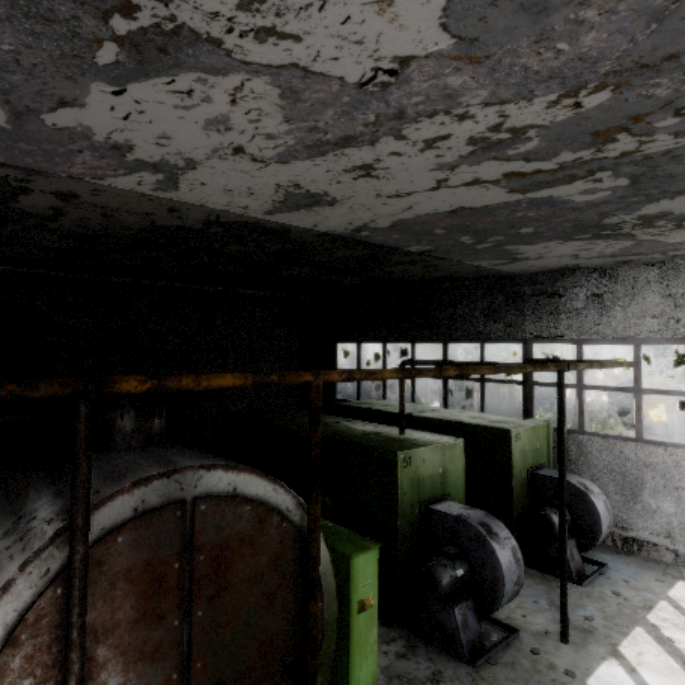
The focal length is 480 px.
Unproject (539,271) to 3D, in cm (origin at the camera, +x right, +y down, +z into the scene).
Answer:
(530, -197, 1350)

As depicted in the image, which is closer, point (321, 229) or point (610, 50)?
point (610, 50)

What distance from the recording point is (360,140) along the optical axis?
4.87m

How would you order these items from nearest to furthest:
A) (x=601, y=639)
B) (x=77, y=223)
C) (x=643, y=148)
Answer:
(x=643, y=148)
(x=77, y=223)
(x=601, y=639)

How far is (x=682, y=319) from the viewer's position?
1157 centimetres

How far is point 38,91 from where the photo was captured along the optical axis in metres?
3.75

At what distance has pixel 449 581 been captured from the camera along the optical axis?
7.91 m

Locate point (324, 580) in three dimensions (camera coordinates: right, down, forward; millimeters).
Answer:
(-217, 2522, 5267)

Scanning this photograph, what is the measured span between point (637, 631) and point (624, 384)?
2777 centimetres

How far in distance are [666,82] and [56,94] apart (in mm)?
4951

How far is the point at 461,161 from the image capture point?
548 centimetres

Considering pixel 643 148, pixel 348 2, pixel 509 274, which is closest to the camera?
pixel 348 2

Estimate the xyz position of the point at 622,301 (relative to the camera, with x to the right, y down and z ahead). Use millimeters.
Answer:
(6832, -1046, 12418)

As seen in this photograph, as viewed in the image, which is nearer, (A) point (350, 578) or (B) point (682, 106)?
(B) point (682, 106)

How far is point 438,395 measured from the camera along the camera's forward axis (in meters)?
26.6

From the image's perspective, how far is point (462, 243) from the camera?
9800 mm

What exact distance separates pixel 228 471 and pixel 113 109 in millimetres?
3450

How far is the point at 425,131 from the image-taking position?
4.69 metres

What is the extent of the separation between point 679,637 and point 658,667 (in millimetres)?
1203

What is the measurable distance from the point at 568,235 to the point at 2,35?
29.3 feet

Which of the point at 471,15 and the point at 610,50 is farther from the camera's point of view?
the point at 610,50

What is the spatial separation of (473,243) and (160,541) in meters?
8.02

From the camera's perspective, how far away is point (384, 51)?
3.38 meters
